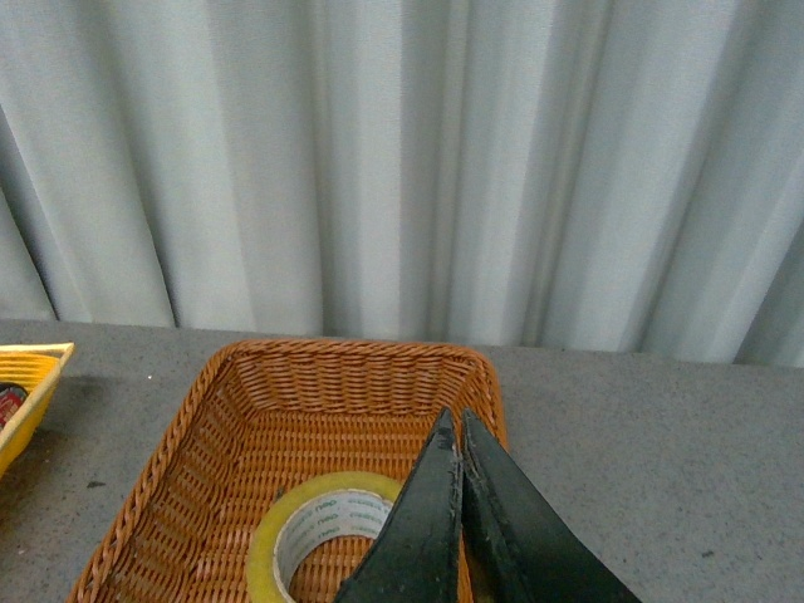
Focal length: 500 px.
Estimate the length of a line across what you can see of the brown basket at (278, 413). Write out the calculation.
Physical size ≈ 29.1 cm
Edge pixels: (89, 561), (447, 346)
Size in the image = √((447 − 89)² + (561 − 346)²) = 418 px
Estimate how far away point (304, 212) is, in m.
0.49
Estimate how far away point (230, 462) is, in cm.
39.7
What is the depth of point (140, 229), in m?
0.51
